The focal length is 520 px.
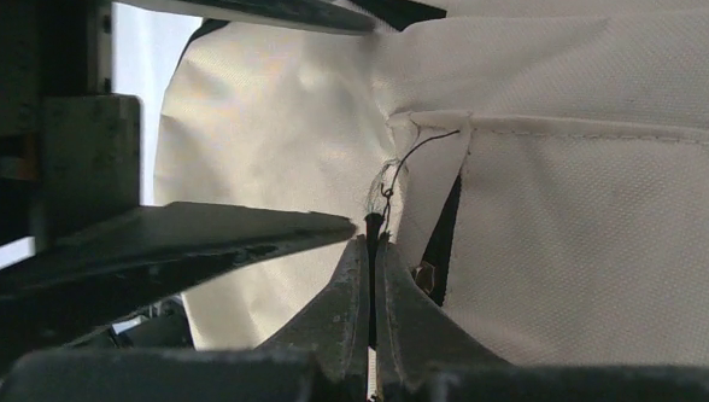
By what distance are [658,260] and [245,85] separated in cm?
18.8

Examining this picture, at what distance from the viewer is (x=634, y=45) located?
0.473 feet

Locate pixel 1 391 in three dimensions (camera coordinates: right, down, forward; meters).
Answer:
(-0.022, 0.012, 0.034)

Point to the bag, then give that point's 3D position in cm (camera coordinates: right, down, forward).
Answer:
(649, 239), at (7.7, 1.0, 13.2)

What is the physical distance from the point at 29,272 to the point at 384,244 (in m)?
0.086

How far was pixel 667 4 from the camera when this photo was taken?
0.152m

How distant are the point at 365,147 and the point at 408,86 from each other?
0.104 ft

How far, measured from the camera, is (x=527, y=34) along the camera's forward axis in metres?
0.162

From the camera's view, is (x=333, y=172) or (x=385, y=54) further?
(x=333, y=172)

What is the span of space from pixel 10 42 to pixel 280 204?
0.132 metres

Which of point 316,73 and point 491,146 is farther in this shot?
point 316,73

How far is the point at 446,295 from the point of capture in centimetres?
16.4

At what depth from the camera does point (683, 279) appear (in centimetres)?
12.8

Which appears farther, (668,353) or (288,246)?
(288,246)

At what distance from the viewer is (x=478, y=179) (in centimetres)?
16.7

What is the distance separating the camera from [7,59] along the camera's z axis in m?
0.131

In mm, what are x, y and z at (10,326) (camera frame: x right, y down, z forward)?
(-76, 28, 118)

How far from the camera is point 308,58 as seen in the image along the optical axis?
0.225m
